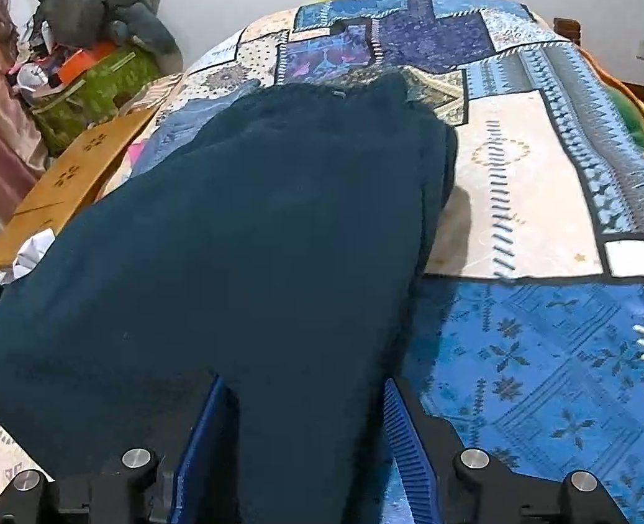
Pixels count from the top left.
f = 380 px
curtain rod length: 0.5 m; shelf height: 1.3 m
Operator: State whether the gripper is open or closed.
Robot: open
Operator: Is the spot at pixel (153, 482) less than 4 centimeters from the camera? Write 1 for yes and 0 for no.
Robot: 0
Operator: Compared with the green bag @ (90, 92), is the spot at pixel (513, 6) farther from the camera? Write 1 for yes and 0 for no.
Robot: 0
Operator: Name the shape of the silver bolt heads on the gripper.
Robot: round
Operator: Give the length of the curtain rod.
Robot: 0.5 m
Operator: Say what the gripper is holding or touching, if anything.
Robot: possibly touching the dark cloth, not gripping it
